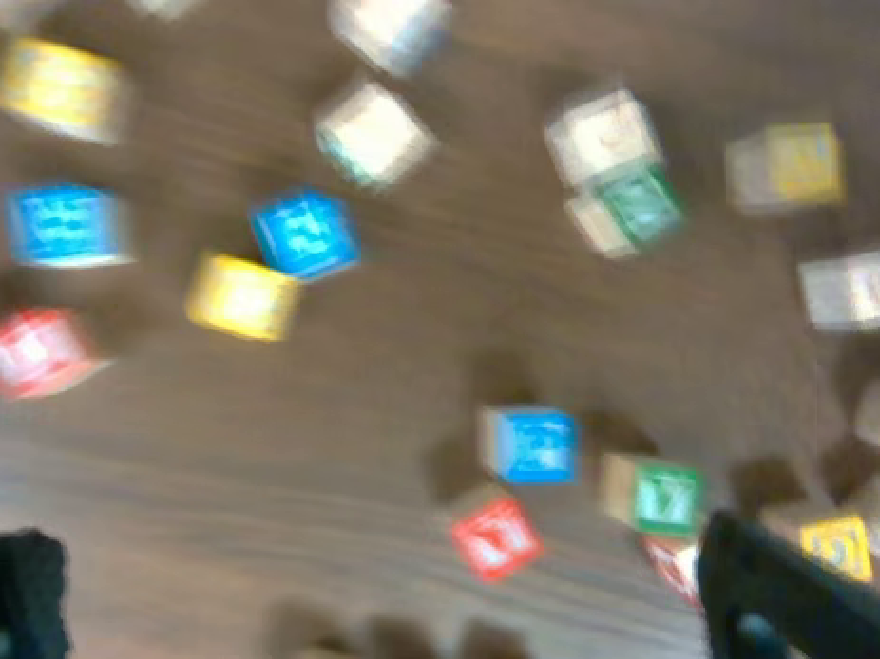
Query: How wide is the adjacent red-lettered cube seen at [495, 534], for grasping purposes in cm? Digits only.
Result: 3.4
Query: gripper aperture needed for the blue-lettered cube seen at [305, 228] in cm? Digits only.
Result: 4.0
